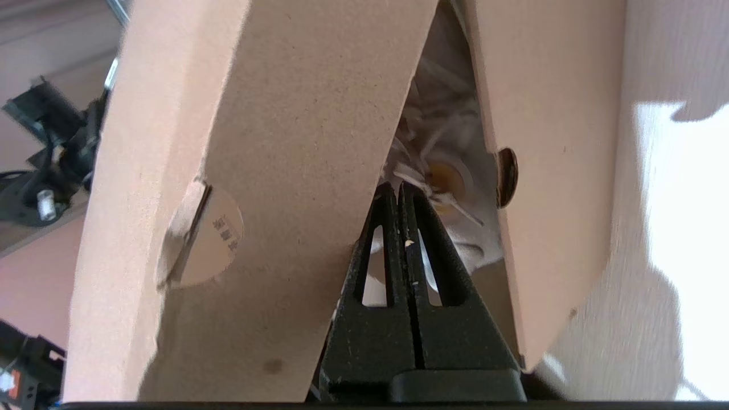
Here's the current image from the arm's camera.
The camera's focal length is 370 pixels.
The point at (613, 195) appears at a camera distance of 25 cm.
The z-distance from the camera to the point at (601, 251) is 26 cm.
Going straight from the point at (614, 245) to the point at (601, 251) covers 3 cm.
